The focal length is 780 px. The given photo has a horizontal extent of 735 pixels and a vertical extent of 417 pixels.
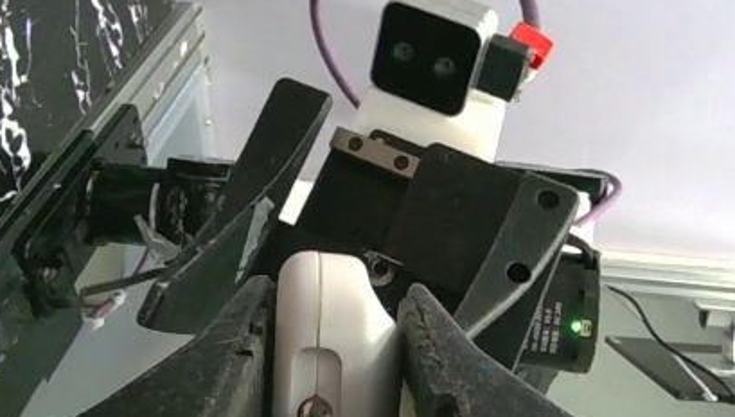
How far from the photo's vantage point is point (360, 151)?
308mm

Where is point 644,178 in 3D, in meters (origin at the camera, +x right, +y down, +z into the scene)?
(0.303, -0.033, 0.858)

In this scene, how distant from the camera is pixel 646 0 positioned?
2.402 ft

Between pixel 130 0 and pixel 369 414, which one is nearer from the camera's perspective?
pixel 369 414

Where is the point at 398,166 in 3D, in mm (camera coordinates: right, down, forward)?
(12, -17, 304)

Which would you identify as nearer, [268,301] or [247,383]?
[247,383]

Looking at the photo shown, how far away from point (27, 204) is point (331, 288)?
0.468m

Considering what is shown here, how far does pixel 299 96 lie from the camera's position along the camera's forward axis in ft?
0.981

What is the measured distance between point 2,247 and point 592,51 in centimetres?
56.4

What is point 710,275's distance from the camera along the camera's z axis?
35.63 inches

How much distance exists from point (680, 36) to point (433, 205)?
0.561 m

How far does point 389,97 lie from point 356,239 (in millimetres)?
63

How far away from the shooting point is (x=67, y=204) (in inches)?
22.09

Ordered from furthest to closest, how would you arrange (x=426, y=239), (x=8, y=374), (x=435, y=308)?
(x=8, y=374)
(x=426, y=239)
(x=435, y=308)

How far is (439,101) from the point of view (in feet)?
1.026

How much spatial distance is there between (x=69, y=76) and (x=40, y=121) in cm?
5.2

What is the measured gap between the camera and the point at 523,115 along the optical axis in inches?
32.58

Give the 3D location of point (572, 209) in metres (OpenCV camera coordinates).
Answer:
(0.072, 0.000, 0.274)

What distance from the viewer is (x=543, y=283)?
11.01 inches

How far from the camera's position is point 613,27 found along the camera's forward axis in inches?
29.61

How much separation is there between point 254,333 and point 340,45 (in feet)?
2.371

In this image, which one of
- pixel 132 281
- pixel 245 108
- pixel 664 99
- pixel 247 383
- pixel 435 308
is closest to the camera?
pixel 247 383

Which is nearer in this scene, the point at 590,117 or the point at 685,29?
the point at 685,29
